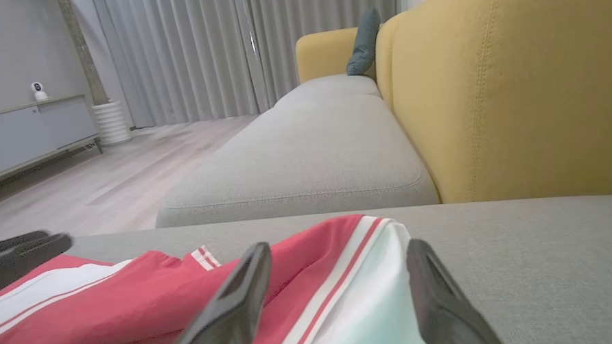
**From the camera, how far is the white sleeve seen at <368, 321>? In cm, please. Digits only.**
19.0

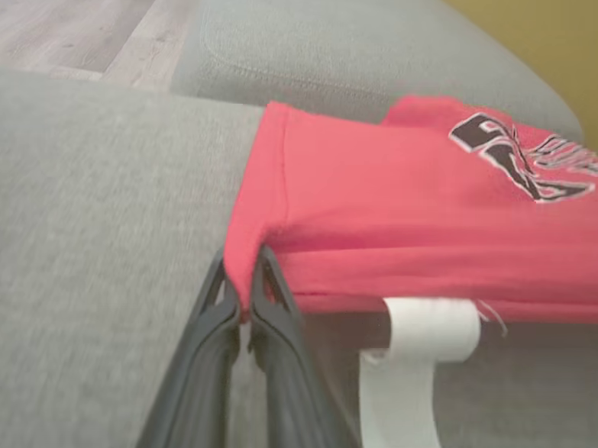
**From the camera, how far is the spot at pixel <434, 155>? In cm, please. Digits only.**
20.3

